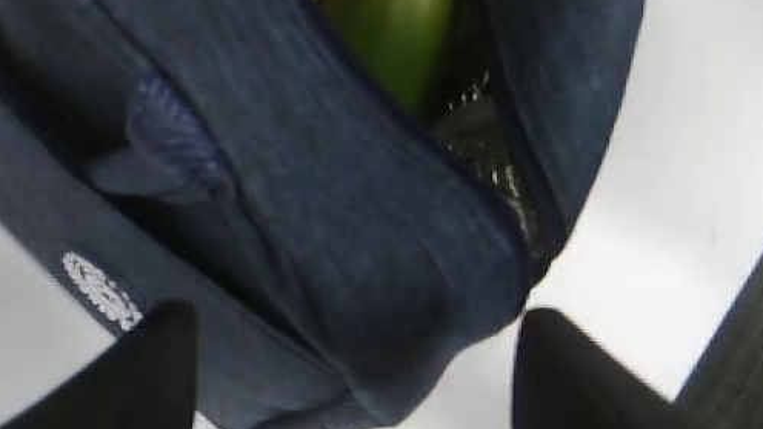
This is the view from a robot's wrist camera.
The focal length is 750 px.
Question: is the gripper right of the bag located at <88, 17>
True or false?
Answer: true

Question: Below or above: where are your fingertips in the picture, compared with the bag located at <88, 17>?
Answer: below

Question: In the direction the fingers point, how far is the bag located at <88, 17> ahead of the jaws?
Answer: 2 centimetres

